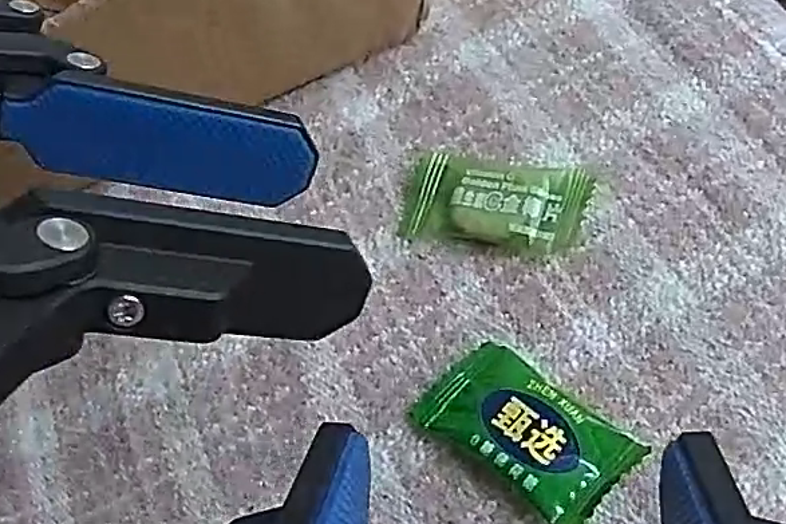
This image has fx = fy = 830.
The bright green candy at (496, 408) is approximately two centimetres in width.
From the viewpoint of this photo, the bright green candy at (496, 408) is seventeen centimetres away.
